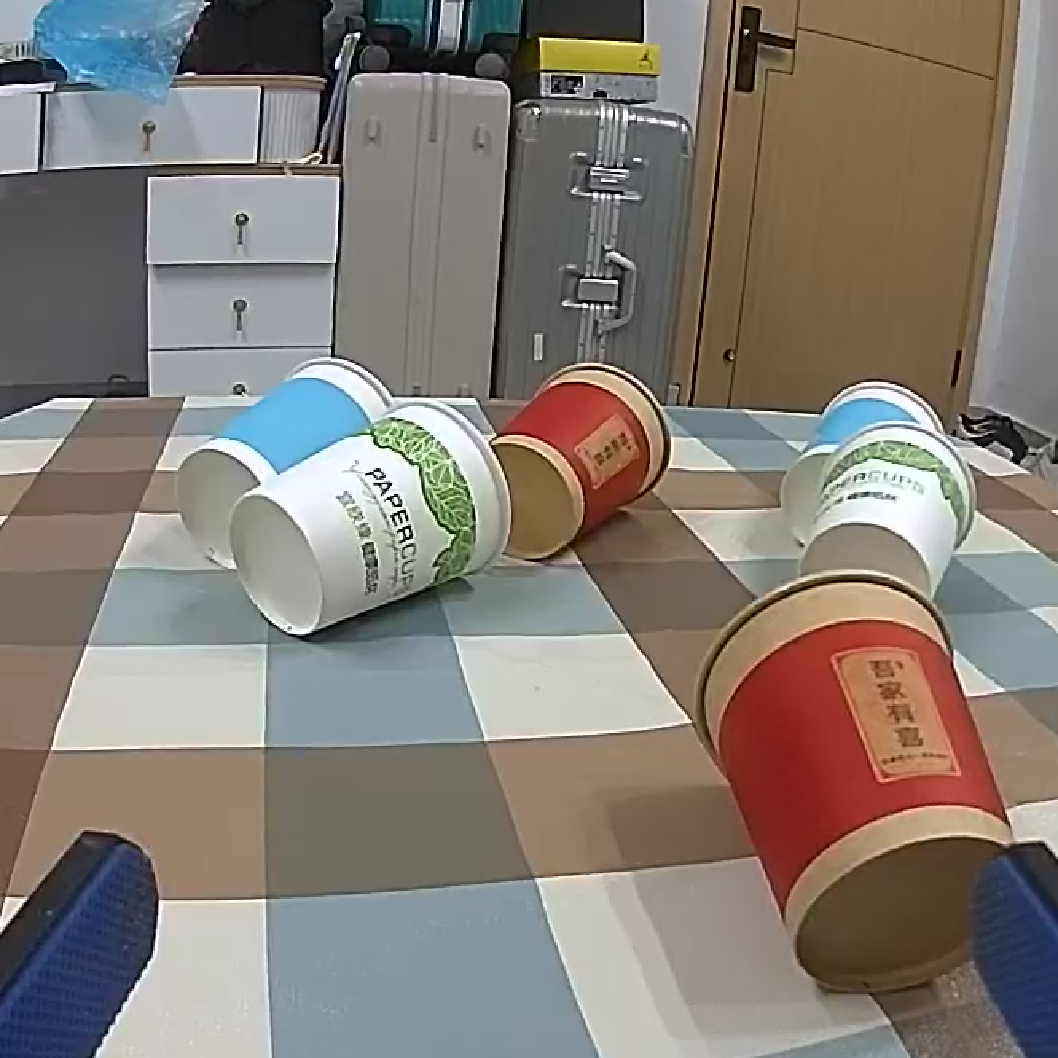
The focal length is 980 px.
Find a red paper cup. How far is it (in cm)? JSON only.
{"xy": [838, 727], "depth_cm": 20.6}
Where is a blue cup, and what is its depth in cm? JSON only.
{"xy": [333, 395], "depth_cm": 40.0}
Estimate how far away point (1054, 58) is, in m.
2.222
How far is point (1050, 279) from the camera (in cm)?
236.0
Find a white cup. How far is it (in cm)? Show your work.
Location: (395, 512)
Edges: (235, 563), (498, 466)
Size in pixels = √((498 - 235)² + (563 - 466)²) = 280 px
Physical size ≈ 10.2 cm
Distance = focal length × physical size / size in pixels = 980 × 10.2 / 280 = 35.7 cm
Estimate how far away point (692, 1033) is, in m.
0.190
